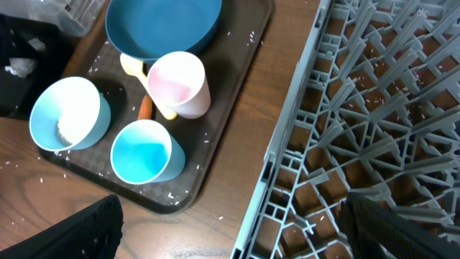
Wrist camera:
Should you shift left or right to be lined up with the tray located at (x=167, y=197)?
The lateral correction needed for the tray located at (x=167, y=197) is to the left.
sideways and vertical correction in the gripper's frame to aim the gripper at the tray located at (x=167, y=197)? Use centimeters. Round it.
Aligning the claw with the tray located at (x=167, y=197) in the end effector's frame takes 9 cm left and 16 cm down.
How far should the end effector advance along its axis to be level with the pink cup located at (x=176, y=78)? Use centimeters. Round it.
Ignoring sideways offset, the pink cup located at (x=176, y=78) is ahead of the fingertips along the gripper's axis by 26 cm.
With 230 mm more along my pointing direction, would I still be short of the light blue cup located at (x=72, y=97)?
yes
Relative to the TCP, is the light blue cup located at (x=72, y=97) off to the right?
no
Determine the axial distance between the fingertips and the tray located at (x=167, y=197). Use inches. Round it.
The tray located at (x=167, y=197) lies ahead of the gripper tips, along the gripper axis, by 8 in.
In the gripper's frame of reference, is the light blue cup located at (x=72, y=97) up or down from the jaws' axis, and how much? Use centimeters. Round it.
The up/down move of the end effector in its own frame that lines it up with the light blue cup located at (x=72, y=97) is 4 cm down.
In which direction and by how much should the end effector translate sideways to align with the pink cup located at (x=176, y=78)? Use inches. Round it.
To be in line with the pink cup located at (x=176, y=78), the fingertips should slide 3 in left.
